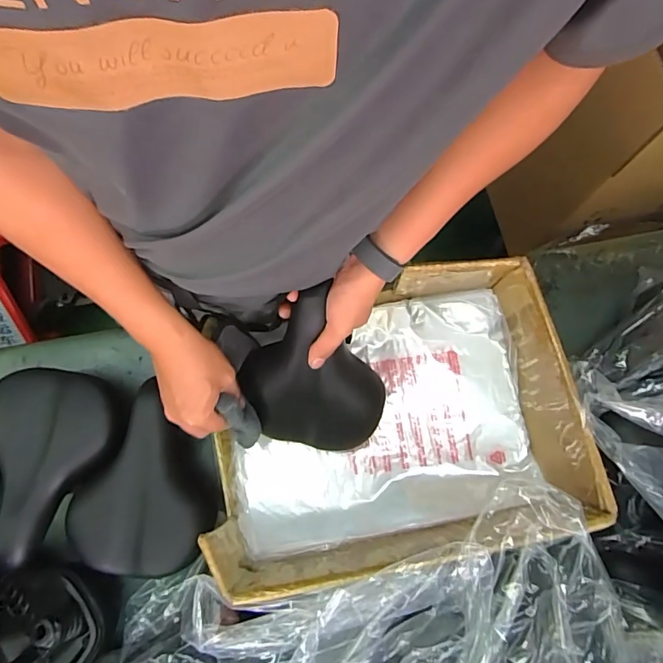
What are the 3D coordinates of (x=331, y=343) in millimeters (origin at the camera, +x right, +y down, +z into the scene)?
(0, 13, 495)

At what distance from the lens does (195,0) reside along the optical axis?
17.4 cm

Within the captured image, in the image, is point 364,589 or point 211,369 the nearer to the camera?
point 364,589

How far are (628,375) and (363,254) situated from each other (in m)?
0.40

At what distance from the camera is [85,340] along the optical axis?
0.76 meters

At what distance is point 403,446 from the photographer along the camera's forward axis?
25.49 inches

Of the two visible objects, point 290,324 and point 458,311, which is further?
point 458,311

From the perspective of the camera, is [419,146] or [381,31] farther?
[419,146]

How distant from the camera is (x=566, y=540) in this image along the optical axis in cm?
42.2

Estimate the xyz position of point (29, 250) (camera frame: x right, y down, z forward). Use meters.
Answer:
(-0.256, -0.069, 0.402)

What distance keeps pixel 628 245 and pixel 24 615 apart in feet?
3.42

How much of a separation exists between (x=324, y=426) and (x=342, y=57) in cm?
44.9

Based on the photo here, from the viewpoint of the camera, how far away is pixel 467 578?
43.5 cm

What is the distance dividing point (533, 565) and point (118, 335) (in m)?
0.66

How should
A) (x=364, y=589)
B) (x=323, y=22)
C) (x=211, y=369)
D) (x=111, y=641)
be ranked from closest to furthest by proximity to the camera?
1. (x=323, y=22)
2. (x=364, y=589)
3. (x=211, y=369)
4. (x=111, y=641)

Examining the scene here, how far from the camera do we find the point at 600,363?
0.59 m

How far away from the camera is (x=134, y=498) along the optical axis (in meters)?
0.60

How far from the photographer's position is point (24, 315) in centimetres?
126.8

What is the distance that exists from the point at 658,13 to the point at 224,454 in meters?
0.60

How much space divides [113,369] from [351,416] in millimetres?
397

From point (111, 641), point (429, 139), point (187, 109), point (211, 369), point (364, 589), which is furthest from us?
point (111, 641)

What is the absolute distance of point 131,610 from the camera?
0.64 meters

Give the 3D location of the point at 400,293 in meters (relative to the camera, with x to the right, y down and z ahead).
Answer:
(0.099, -0.053, 0.673)
